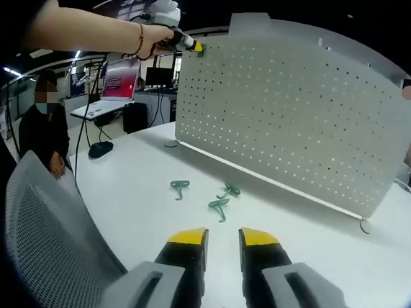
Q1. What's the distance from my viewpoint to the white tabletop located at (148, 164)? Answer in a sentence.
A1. The distance from the camera to the white tabletop located at (148, 164) is 41.0 centimetres.

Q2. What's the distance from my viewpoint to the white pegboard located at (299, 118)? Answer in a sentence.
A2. The distance from the camera to the white pegboard located at (299, 118) is 29.1 centimetres.

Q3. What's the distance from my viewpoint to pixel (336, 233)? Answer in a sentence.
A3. The distance from the camera to pixel (336, 233) is 20.9 centimetres.

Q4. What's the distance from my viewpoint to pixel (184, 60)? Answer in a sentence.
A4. The distance from the camera to pixel (184, 60) is 42.7 centimetres.

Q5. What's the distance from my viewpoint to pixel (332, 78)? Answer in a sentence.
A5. The distance from the camera to pixel (332, 78) is 20.9 centimetres.

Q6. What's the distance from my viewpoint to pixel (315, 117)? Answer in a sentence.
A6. The distance from the camera to pixel (315, 117) is 26.7 centimetres.

